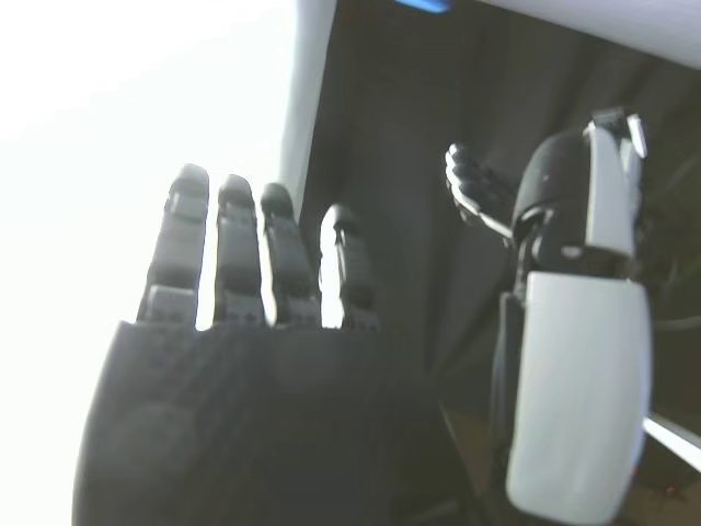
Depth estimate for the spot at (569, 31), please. 738mm
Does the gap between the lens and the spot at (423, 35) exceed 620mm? yes
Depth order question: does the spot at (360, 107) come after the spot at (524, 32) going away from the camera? yes
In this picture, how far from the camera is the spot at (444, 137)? 895mm
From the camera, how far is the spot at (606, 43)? 726mm
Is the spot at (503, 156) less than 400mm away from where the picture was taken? no
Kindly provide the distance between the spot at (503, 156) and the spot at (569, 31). 272mm
